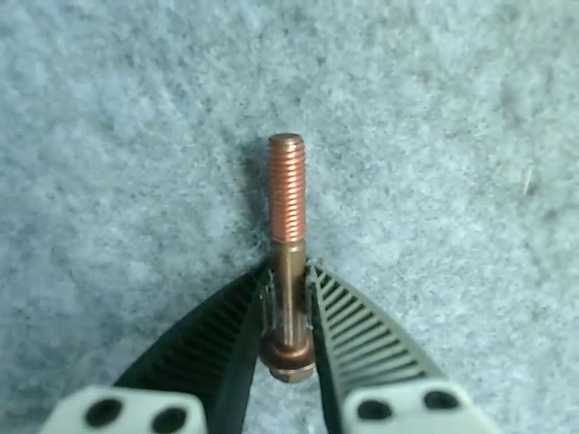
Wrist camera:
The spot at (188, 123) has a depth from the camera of 107 millimetres.
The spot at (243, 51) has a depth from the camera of 104 millimetres.
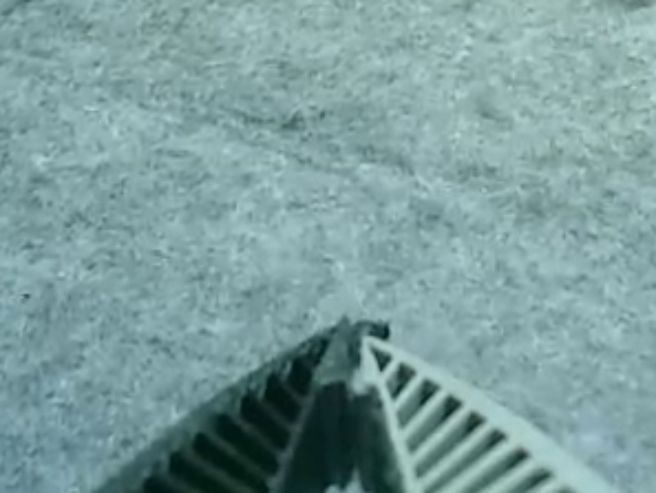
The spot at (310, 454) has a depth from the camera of 115 millimetres.
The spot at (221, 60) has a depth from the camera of 254 millimetres.
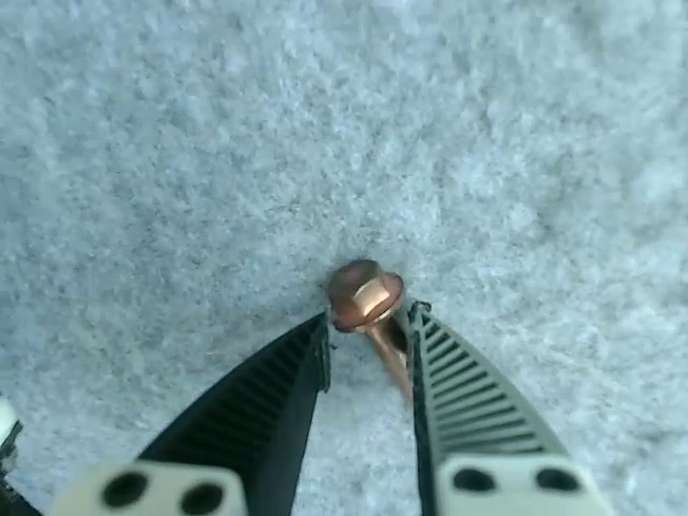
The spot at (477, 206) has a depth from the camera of 115 millimetres.
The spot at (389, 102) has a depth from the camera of 108 millimetres.
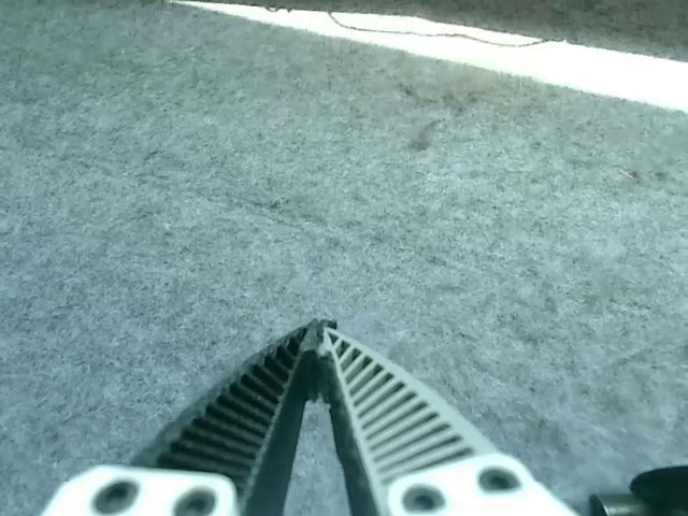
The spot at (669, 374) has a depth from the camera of 214 millimetres.
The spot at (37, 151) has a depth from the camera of 306 millimetres.
